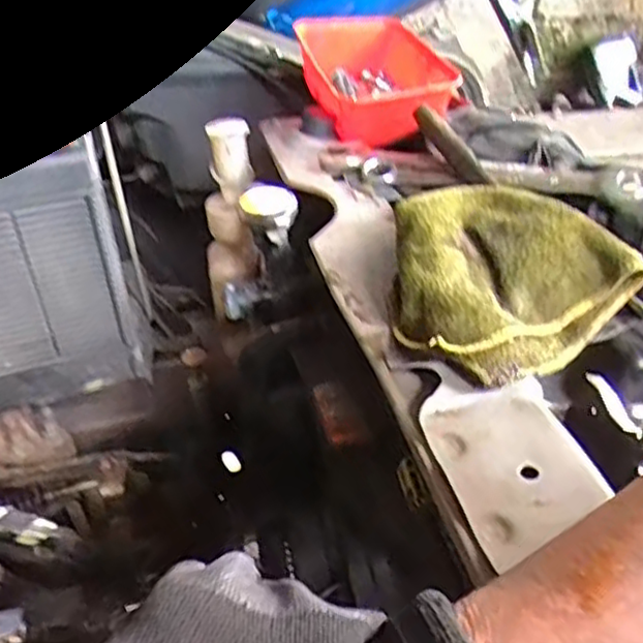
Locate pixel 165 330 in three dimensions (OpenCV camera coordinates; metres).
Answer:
(-0.175, 0.010, 0.798)

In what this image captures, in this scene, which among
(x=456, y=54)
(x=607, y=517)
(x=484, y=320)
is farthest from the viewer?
(x=456, y=54)

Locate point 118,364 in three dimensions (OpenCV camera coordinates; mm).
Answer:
(-163, 35, 571)

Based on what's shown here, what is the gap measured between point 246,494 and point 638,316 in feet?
1.192

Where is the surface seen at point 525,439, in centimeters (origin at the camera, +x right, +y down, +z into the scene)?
(9.2, 5.3, 31.9)

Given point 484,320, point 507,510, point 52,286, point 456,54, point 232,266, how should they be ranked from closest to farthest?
point 507,510
point 484,320
point 52,286
point 232,266
point 456,54

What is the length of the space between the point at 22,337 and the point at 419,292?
316 millimetres

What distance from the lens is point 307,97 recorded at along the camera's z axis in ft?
2.350

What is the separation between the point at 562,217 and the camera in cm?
39.7

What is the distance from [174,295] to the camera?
32.35 inches

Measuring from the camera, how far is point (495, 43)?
8.771ft

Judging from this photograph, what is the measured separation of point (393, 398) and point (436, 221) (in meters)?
0.124

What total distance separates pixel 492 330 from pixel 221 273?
0.357 m

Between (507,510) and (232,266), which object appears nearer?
(507,510)

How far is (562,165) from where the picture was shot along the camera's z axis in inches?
20.14

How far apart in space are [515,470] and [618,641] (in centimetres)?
15.1

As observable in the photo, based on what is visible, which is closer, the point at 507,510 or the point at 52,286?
the point at 507,510

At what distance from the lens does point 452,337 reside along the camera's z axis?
13.78 inches

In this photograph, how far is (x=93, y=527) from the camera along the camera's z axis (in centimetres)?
58.0

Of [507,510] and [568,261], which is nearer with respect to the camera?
[507,510]

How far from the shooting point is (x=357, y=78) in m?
0.724

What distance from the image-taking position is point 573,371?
41.9cm

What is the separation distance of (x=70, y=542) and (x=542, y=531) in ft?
0.988
